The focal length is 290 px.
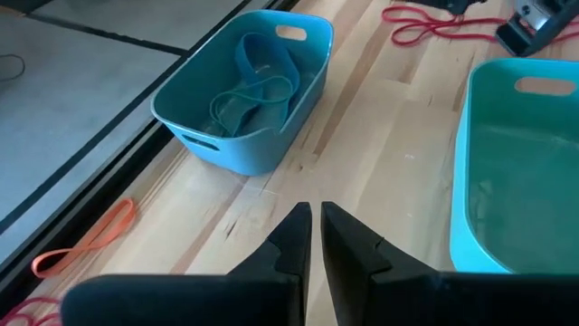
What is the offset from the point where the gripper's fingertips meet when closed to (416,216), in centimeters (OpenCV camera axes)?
(7.7, 1.7, 9.3)

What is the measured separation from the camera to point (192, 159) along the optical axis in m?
0.260

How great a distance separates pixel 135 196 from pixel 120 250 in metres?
0.046

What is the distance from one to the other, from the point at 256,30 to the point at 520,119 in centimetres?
23.8

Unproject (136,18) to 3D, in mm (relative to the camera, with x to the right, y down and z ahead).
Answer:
(-1259, -1191, 2353)

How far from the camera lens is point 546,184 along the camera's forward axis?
0.657ft

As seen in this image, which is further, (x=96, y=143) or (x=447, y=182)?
(x=96, y=143)

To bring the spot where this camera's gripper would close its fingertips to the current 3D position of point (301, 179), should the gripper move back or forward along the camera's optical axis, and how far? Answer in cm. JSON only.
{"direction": "forward", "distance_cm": 12.4}

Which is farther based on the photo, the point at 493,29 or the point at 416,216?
the point at 493,29

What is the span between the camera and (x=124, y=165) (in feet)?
0.811

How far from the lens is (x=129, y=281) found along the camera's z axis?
3.4 cm

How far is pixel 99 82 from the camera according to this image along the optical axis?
1895mm

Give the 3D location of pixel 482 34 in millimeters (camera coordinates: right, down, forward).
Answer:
(202, -138, 307)

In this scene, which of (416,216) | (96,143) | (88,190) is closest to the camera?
(416,216)

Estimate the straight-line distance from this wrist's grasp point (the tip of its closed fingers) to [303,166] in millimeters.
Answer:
132

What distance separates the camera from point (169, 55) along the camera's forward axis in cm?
196.3

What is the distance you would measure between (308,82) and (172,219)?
174 mm

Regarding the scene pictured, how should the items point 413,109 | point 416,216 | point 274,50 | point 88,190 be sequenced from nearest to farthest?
point 416,216 → point 88,190 → point 413,109 → point 274,50

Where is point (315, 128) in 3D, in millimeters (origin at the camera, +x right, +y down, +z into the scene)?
(21, -33, 263)

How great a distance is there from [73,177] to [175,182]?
1.552 meters

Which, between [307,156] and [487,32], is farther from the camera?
[487,32]

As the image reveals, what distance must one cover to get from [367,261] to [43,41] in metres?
3.202

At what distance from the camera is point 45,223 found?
219 mm

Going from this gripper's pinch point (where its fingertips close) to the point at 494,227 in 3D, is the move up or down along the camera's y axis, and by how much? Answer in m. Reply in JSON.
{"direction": "down", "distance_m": 0.021}

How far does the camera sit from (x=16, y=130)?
5.637 ft

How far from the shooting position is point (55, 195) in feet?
4.576

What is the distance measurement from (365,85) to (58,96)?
226.0 cm
